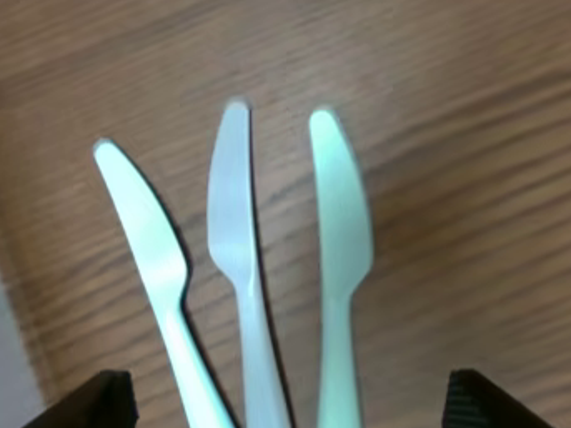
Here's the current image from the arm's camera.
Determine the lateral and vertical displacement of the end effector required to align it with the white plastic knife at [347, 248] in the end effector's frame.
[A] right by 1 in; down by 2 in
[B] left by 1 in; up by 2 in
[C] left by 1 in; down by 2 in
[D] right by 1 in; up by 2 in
A
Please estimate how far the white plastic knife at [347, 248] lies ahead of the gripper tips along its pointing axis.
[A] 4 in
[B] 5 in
B
